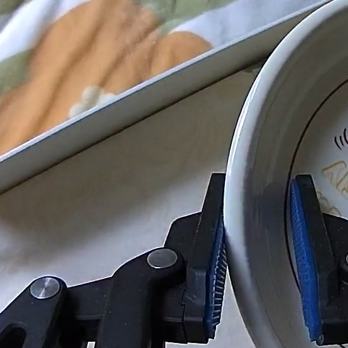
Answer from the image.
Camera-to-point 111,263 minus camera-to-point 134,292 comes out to 3.5 in.
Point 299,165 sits 4.5 in from the camera.
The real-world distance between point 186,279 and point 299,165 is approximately 2.2 in.
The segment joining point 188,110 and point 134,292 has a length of 4.5 in.
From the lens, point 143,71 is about 15.0 in away.
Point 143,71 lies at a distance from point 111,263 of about 10.1 in.
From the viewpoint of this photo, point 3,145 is 13.9 in away.
